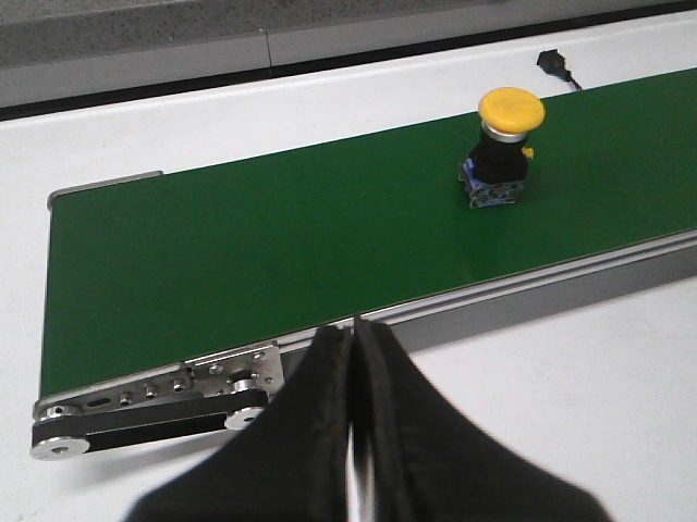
Query: Please report the distance between the lens and the surface at (169, 185).
Result: 38.2 cm
Query: From the camera, how far is the surface at (62, 204)?
Result: 37.0 cm
Query: How far is the surface at (566, 342) from the surface at (259, 318)?
Result: 21.8 cm
Query: How much distance separates the camera from the surface at (259, 318)?
Result: 31.6 cm
Query: What is the depth value of the surface at (481, 25)?
Result: 59.1 cm
Query: Ranking the surface at (668, 69) and the surface at (92, 492) by distance from the camera, which comes out farther?
Result: The surface at (668, 69)
